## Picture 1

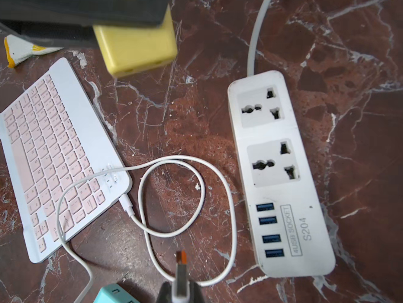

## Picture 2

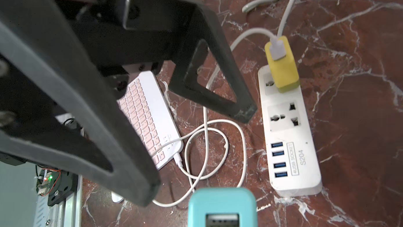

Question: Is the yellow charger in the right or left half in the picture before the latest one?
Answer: left

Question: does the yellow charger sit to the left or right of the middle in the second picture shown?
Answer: right

